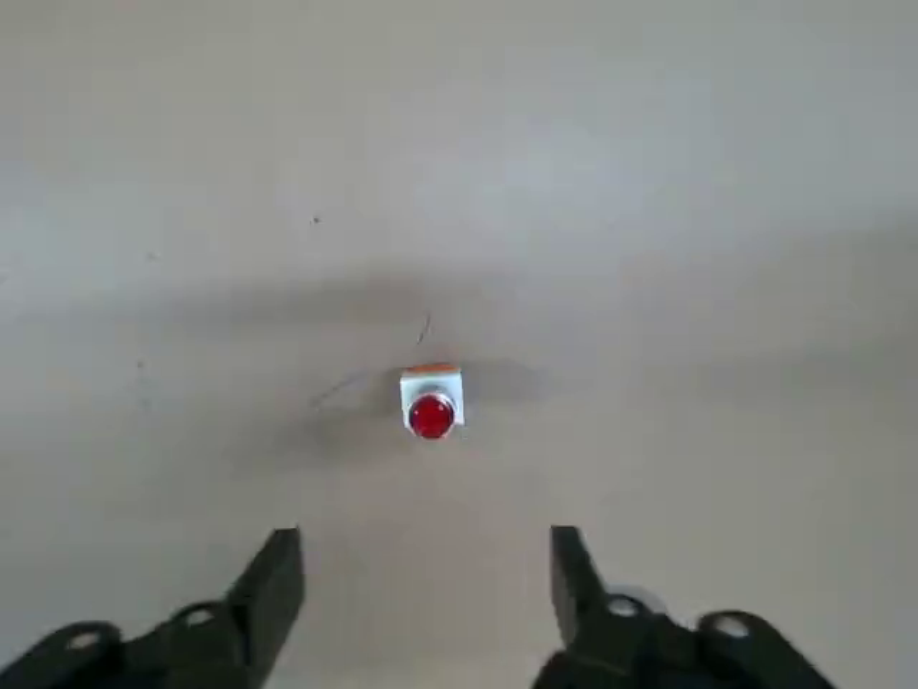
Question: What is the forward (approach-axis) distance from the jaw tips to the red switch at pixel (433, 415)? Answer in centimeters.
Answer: 14.8 cm

